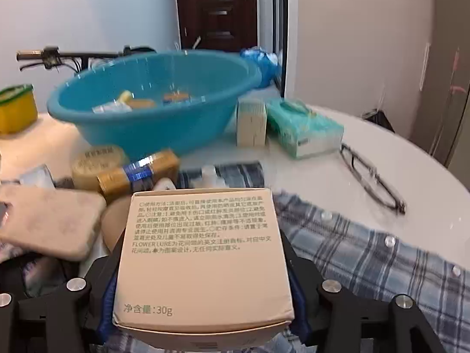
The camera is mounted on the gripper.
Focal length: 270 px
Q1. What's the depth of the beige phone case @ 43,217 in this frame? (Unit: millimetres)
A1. 209 mm.

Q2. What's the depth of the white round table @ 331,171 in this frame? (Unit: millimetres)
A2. 324 mm.

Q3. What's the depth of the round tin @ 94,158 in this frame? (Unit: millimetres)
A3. 289 mm.

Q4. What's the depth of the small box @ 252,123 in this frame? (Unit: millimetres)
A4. 363 mm.

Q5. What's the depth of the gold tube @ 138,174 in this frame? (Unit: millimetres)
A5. 249 mm.

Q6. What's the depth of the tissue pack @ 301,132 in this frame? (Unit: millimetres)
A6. 331 mm.

